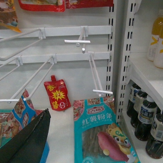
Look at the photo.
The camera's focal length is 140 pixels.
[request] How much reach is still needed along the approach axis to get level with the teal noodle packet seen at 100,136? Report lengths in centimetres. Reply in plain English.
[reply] Close to 23.8 cm.
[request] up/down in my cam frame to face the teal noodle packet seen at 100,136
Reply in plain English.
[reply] Down, in the camera frame.
